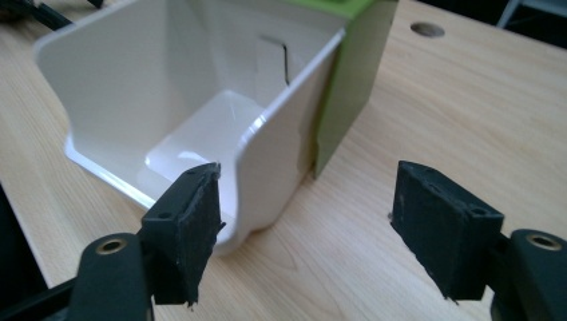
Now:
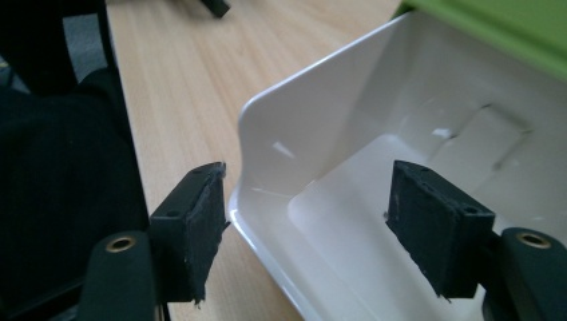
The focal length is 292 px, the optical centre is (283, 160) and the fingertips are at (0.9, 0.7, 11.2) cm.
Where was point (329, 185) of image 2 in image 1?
[181, 137]
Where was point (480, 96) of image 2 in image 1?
[256, 33]
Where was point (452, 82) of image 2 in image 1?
[236, 28]
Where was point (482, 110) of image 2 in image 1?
[258, 41]
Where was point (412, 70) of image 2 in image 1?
[209, 28]
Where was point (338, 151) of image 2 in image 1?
[177, 109]
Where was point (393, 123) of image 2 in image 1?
[221, 79]
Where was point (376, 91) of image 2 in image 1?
[186, 51]
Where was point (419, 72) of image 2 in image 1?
[217, 29]
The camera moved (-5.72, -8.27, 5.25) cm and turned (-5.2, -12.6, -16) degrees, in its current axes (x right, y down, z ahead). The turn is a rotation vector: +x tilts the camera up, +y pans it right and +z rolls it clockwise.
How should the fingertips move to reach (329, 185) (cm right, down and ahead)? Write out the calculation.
Same point in image 1: (181, 137)
Lens distortion: small
Corrected for the turn = (181, 137) rotated by (5.2, 12.6, 16) degrees = (261, 94)
Parallax in y = 94 - 185 = -91 px
Pixels from centre = 94 - 160 = -66 px
Depth = (focal length * move down - pixels from centre * move ahead) / parallax = (292 * (-8.27) - (-66) * 5.25) / (-91) = (-2414.84 - (-346.5)) / (-91) = -2068.34 / (-91) = 22.7 cm
Right of the camera = (x - centre x) * depth / focal length = (329 - 283) * 22.7 / 292 = 3.6 cm
Down from the camera = (y - centre y) * depth / focal length = (185 - 160) * 22.7 / 292 = 1.9 cm
From the fingertips = (right, down, depth) - fingertips = (3.6, 1.9, 22.7) - (0.9, 0.7, 11.2) = (2.7, 1.2, 11.5) cm
Between the fingers? no
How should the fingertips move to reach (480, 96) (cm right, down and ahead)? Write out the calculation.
Same point in image 1: (256, 33)
Lens distortion: small
Corrected for the turn = (256, 33) rotated by (5.2, 12.6, 16) degrees = (362, 4)
Parallax in x = 362 - 480 = -118 px
Pixels from centre = 362 - 283 = 79 px
Depth = (focal length * move right - pixels from centre * move ahead) / parallax = (292 * (-5.72) - 79 * 5.25) / (-118) = (-1670.24 - 414.75) / (-118) = -2084.99 / (-118) = 17.7 cm
Right of the camera ≈ 12.2 cm
Down from the camera ≈ -3.9 cm
From the fingertips = (right, down, depth) - fingertips = (12.2, -3.9, 17.7) - (0.9, 0.7, 11.2) = (11.3, -4.6, 6.5) cm
Between the fingers? no
